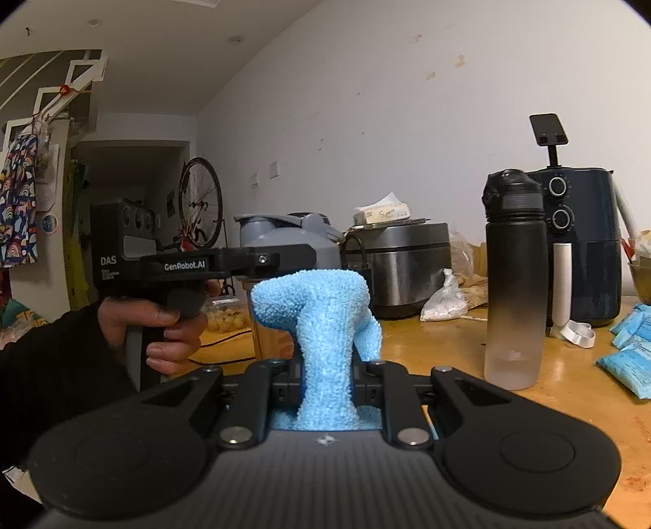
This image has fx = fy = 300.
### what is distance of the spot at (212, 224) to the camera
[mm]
Roughly 2159 mm from the viewpoint.

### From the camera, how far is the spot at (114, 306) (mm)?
The spot at (114, 306) sits about 217 mm away.

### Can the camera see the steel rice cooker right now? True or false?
true

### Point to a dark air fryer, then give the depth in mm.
(582, 252), 383 mm

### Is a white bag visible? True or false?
true

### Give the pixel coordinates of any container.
(284, 234)

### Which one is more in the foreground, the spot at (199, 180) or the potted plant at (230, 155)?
I'd need a view that shows the potted plant, and this one doesn't.

